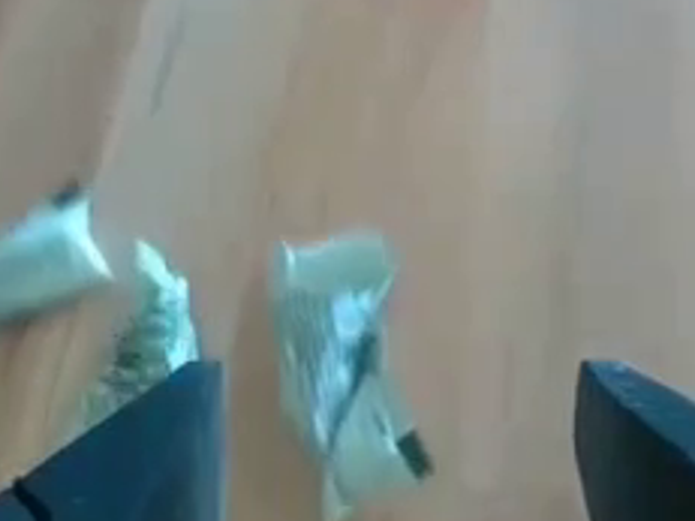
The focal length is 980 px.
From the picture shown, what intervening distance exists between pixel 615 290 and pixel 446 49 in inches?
2.75

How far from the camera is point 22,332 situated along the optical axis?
0.676ft

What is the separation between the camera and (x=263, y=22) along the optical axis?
0.770 ft

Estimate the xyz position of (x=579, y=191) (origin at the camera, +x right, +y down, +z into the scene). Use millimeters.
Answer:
(44, -13, 187)

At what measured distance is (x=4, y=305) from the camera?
0.664 feet

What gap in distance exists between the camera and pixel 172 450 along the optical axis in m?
0.082

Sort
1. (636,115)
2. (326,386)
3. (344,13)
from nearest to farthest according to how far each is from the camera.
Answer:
(326,386) < (636,115) < (344,13)

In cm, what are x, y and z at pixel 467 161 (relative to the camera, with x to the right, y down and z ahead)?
(2.4, -2.0, 19.8)

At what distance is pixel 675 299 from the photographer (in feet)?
0.561

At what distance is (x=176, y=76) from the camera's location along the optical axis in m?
0.233

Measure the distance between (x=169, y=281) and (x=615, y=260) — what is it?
0.085 meters

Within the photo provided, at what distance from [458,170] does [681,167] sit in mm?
42

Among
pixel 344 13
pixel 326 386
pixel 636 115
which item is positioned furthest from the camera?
pixel 344 13

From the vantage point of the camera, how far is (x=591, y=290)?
176 mm

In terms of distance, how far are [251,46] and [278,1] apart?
0.015m

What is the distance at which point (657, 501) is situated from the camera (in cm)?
8.9

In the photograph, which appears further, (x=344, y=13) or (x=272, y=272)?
(x=344, y=13)

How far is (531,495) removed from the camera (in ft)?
0.526

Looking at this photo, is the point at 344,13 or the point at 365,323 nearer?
the point at 365,323

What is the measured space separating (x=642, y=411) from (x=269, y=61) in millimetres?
153

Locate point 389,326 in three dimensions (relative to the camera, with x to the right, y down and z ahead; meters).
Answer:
(0.008, 0.012, 0.183)

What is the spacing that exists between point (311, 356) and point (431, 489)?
3.1 centimetres

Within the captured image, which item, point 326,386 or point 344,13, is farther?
point 344,13
